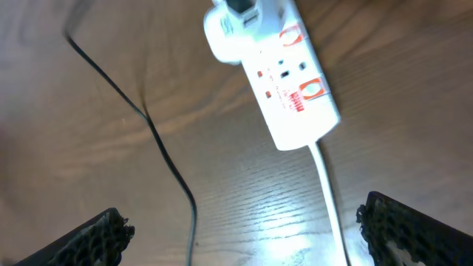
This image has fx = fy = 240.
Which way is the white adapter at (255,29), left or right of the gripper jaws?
Easy: right.

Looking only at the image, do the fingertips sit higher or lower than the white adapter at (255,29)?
The fingertips are lower in the image.

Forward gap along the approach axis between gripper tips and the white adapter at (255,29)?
The white adapter at (255,29): 15 cm.

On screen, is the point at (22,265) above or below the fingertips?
In the image, the point at (22,265) is below the fingertips.

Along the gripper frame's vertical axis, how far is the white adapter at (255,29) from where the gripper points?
Shift 7 cm up.

